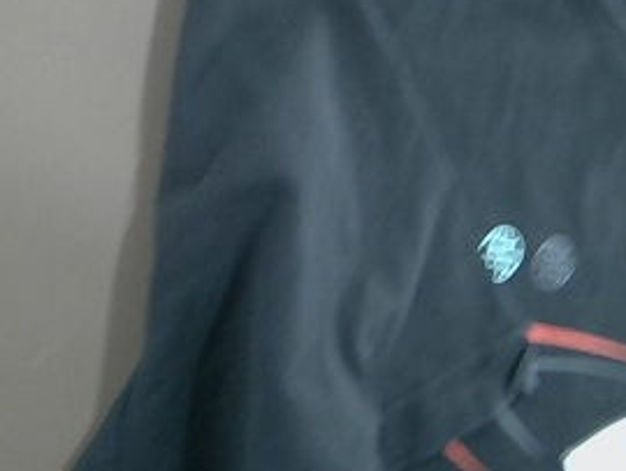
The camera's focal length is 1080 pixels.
Identify whichever of pixel (279, 423) and pixel (527, 462) lies farther from the camera.
pixel (527, 462)
Say which is more distant from the camera: pixel (186, 91) or pixel (580, 370).
pixel (580, 370)
How far back from the lens is pixel (369, 100), in centimetres?
37.2 cm
